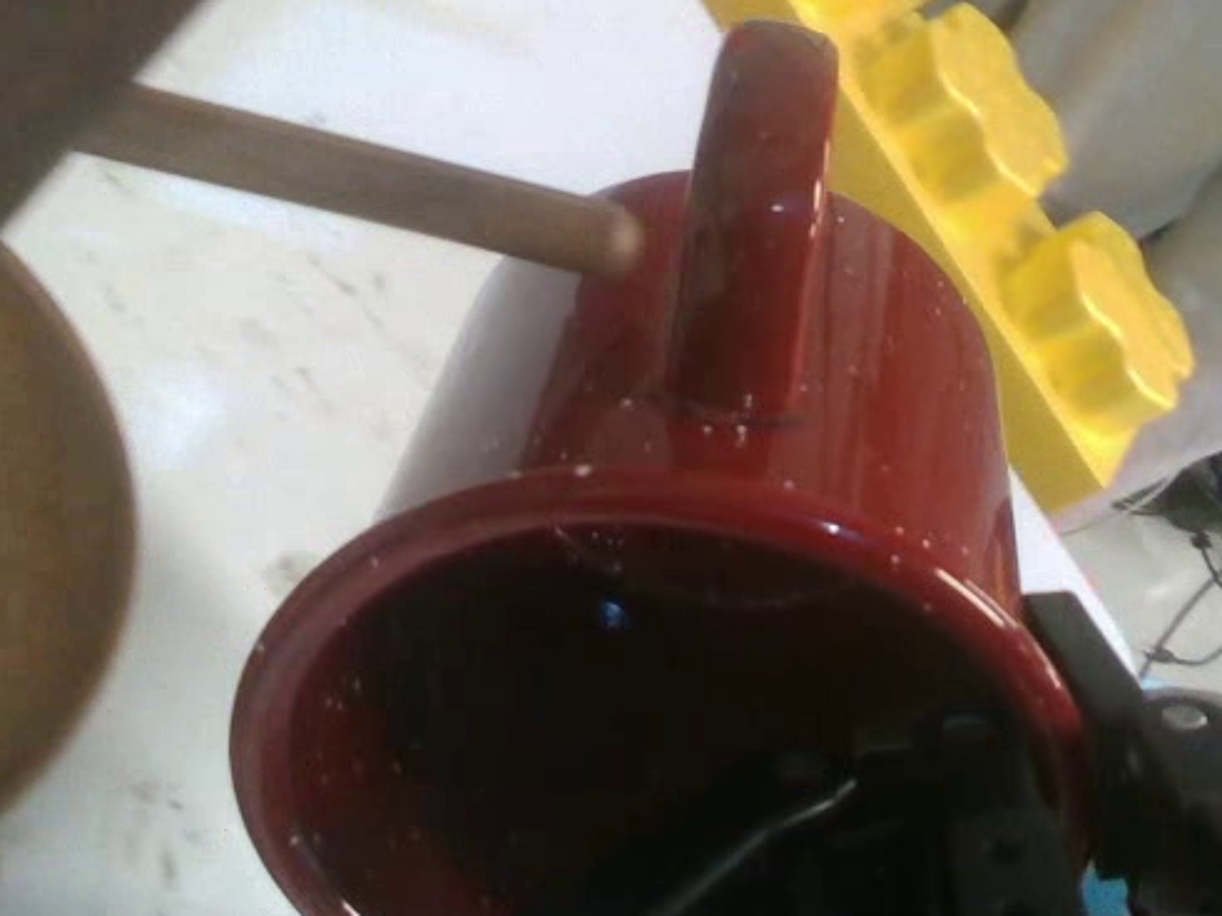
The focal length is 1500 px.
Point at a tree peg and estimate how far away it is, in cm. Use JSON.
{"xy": [359, 172], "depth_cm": 18.0}
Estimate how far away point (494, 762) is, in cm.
19.8
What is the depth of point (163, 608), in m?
0.304
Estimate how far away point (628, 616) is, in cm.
21.2
